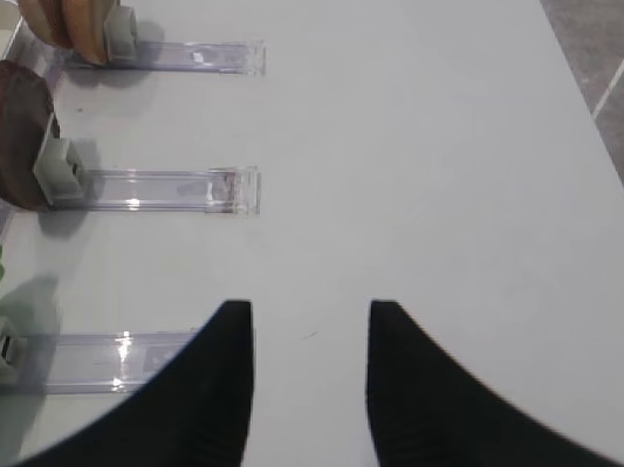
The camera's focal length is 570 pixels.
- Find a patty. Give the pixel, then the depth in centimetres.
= [14, 132], 29.1 cm
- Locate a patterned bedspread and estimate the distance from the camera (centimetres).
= No patterned bedspread visible.
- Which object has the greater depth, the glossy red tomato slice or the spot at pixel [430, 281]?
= Not visible.
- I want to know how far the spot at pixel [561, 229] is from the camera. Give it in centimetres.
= 38.2
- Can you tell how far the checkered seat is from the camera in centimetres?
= No checkered seat visible.
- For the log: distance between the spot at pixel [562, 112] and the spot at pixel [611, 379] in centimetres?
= 22.0
